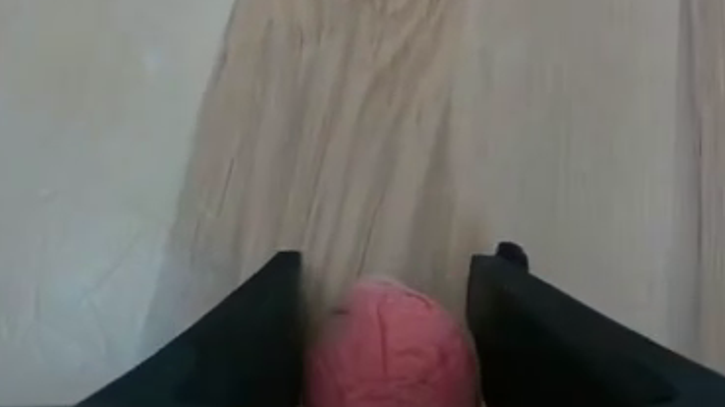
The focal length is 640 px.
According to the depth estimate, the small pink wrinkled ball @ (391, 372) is 0.09 m from the camera.
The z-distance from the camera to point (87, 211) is 0.11 m.
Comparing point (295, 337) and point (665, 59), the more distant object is point (665, 59).
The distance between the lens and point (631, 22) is 0.13 m.
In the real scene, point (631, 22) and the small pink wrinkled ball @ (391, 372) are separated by 0.09 m, point to point.
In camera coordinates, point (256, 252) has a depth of 0.11 m.
